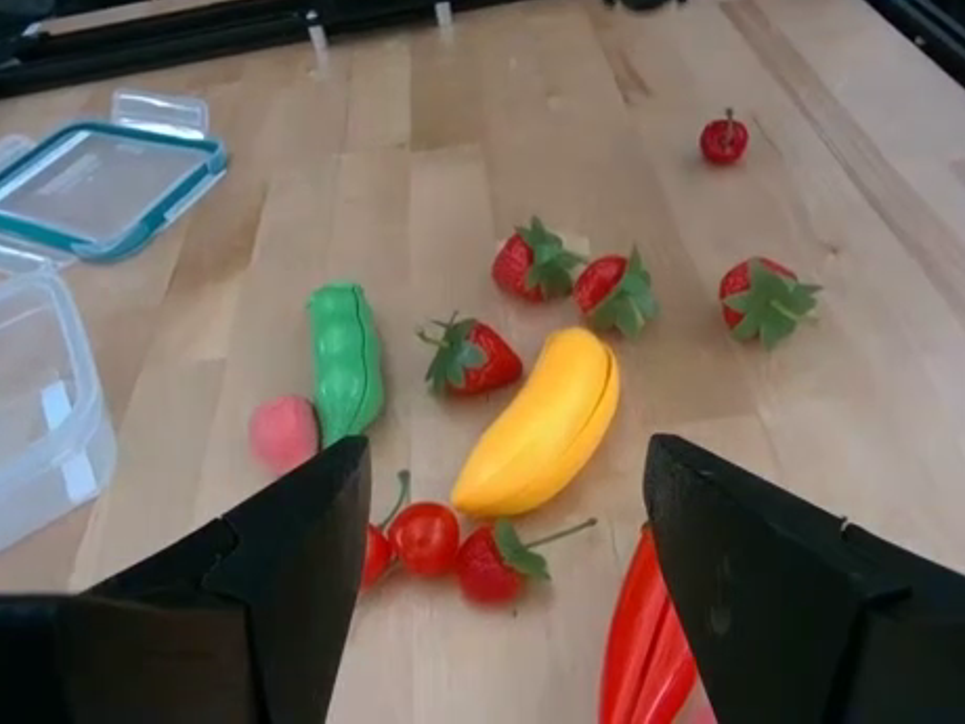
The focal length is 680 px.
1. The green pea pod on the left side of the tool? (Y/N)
Y.
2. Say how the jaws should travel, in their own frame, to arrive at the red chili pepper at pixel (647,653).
Right by 4.6 cm, down by 9.1 cm, forward by 5.6 cm.
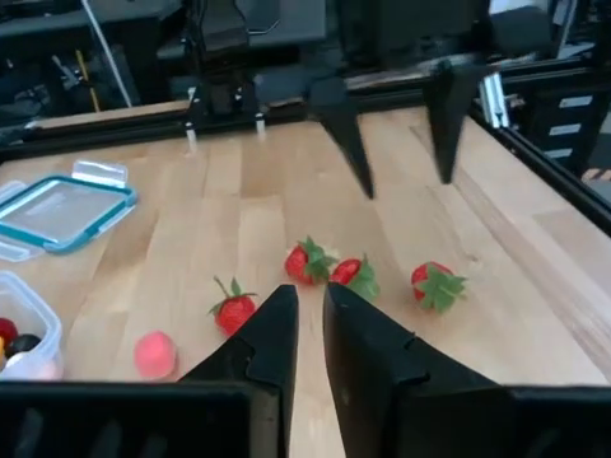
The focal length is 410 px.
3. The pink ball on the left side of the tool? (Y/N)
Y.
